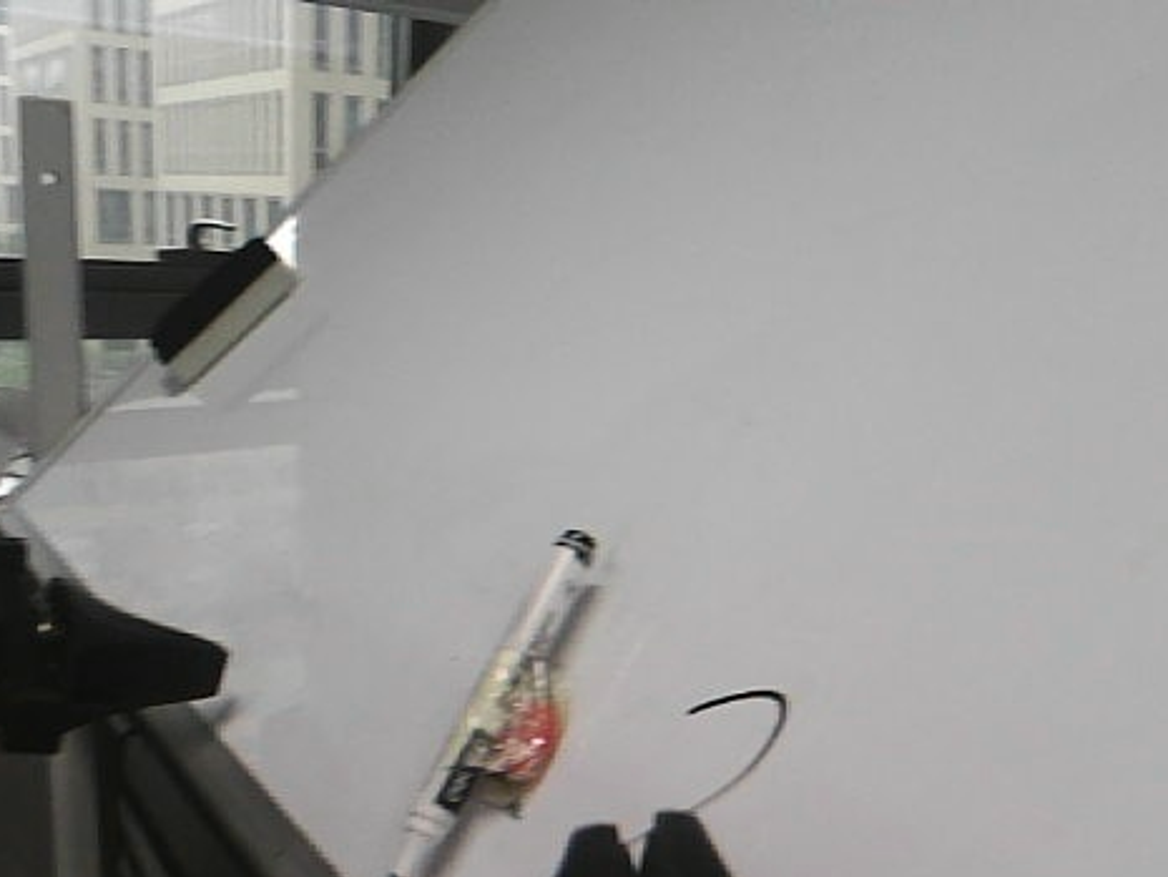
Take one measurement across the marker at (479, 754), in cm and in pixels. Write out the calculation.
Actual span ≈ 13.0 cm
Opposite edges: (413, 876), (594, 545)
Span in the image = sqrt((594 - 413)^2 + (876 - 545)^2) = 377 px
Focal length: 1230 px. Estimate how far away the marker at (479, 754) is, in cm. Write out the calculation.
Depth = focal length * actual span / span in the image = 1230 * 13.0 / 377 = 42.4 cm
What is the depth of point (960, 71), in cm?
51.5
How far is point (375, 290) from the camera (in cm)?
76.8
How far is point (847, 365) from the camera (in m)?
0.443
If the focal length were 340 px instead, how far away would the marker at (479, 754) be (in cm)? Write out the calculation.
Depth = focal length * actual span / span in the image = 340 * 13.0 / 377 = 11.7 cm
